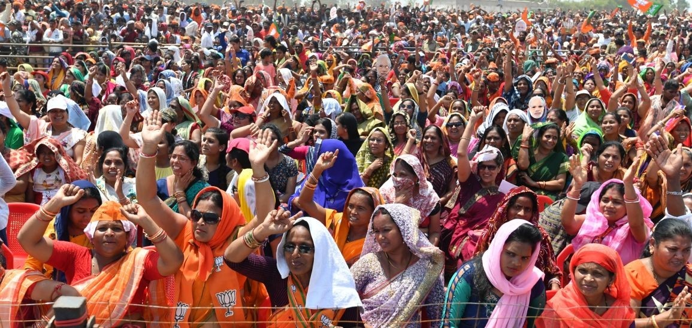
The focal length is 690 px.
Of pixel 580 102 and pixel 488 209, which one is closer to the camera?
pixel 488 209

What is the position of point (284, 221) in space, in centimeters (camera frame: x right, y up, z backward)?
(-28, -26, -309)

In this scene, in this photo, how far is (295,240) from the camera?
3.11 m

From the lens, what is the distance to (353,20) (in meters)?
22.5

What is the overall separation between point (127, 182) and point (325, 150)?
4.48 feet

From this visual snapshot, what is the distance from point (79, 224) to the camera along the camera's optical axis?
3635 mm

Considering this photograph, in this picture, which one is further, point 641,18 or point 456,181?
point 641,18

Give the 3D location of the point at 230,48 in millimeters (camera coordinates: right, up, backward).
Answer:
(-1780, 1775, -10633)

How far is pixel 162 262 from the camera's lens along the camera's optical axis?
3096 millimetres

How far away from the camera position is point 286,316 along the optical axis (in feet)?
10.5

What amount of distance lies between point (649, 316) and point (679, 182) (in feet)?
3.60

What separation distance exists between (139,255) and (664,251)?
245 cm

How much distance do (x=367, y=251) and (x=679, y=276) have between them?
1.51 m

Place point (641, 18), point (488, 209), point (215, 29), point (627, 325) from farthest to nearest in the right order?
point (641, 18) > point (215, 29) > point (488, 209) > point (627, 325)

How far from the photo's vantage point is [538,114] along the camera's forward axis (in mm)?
6902

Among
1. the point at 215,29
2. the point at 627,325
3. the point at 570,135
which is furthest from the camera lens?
the point at 215,29

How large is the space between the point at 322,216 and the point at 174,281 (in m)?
1.06

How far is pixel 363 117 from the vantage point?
278 inches

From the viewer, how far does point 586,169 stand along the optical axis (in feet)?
14.3

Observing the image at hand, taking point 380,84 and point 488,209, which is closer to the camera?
point 488,209

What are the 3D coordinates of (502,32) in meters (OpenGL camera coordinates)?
(4.49, 3.80, -19.84)

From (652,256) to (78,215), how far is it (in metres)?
2.93

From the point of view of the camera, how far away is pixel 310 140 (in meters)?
6.32
